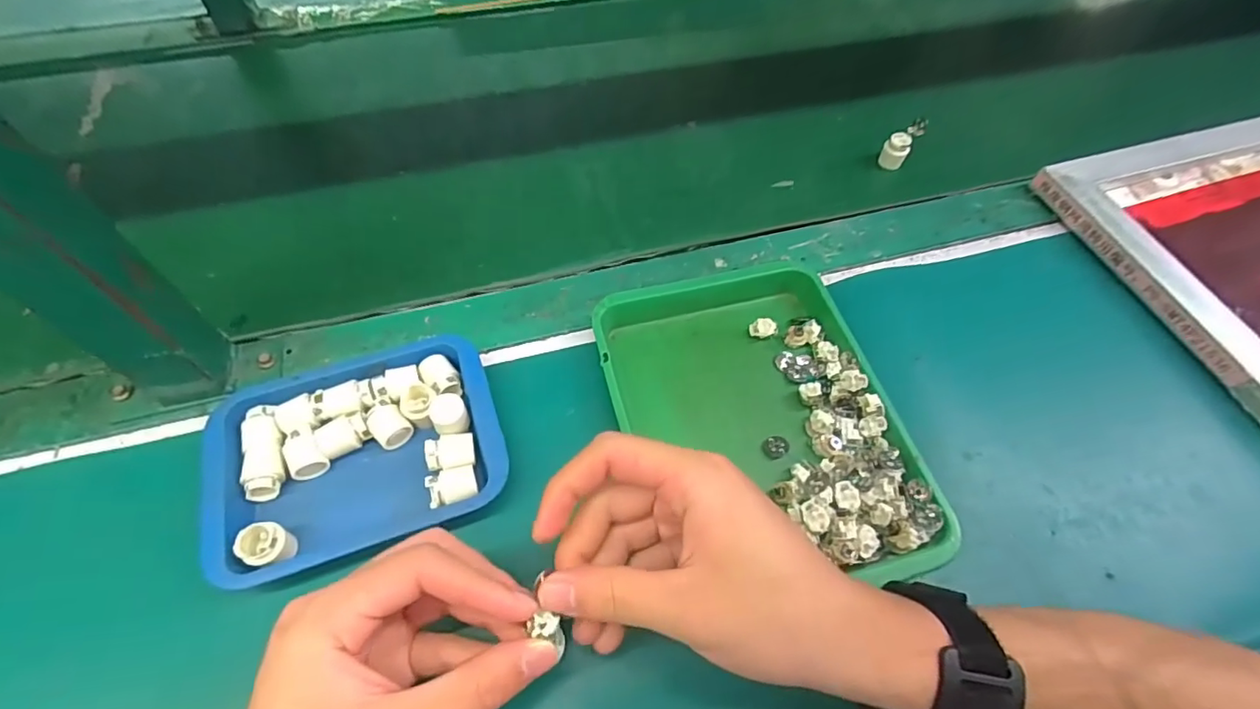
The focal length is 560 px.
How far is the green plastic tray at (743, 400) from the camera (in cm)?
34.4
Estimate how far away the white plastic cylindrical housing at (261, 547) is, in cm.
29.5
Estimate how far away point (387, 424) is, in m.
0.327
